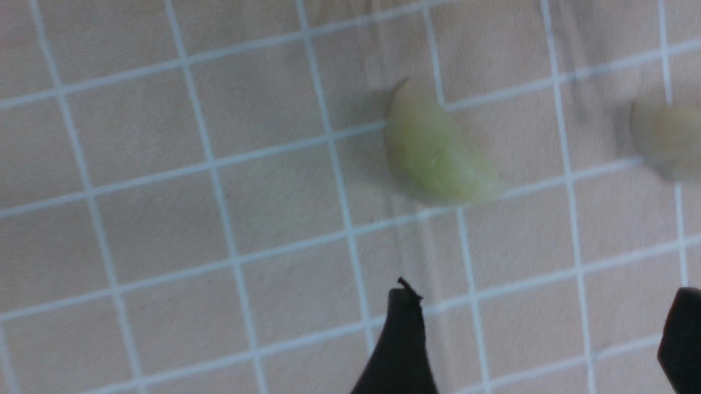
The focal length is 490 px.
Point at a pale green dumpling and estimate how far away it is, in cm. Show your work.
Location: (444, 171)
Opposite edges: (388, 108), (471, 202)
Span in pixels = sqrt((471 - 388)^2 + (202 - 108)^2) = 125 px
Actual span ≈ 5.5 cm
Distance from the camera = focal length * actual span / span in pixels = 490 * 5.5 / 125 = 21.6 cm
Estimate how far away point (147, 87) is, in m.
0.189
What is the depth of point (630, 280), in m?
0.231
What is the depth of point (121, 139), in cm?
19.0
